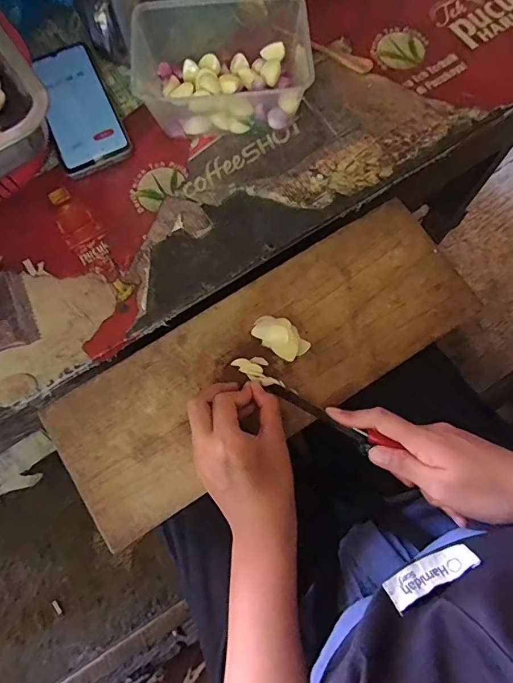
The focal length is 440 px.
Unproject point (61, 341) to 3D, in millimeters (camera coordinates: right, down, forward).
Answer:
(-189, 0, 429)

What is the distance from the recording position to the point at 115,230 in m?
0.459

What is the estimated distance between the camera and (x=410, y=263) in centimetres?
45.4

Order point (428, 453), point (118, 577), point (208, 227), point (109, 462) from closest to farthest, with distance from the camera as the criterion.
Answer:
point (428, 453) → point (109, 462) → point (208, 227) → point (118, 577)

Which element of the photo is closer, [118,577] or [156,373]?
[156,373]

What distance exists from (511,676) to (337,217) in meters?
0.393

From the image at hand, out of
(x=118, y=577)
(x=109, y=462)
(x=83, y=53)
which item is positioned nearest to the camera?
(x=109, y=462)

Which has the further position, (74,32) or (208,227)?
(74,32)

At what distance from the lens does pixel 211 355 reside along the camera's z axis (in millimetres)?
435

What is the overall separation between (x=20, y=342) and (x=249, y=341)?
0.726 ft

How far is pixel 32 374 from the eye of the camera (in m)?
0.419

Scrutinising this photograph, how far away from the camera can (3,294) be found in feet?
1.448

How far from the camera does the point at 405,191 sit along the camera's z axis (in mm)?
979

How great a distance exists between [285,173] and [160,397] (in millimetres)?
266

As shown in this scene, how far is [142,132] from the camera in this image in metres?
0.481

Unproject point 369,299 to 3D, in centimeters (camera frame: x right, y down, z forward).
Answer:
(11.4, -4.2, 44.6)

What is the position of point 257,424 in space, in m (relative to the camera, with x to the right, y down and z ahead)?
(0.001, 0.074, 0.395)

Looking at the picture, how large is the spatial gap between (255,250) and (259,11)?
29.3cm

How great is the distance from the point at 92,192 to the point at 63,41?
0.217 metres

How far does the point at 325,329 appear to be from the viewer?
0.441m

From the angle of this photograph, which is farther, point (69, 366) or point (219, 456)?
point (69, 366)

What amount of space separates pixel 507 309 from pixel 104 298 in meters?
1.012

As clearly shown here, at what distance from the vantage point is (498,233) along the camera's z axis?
3.749 ft
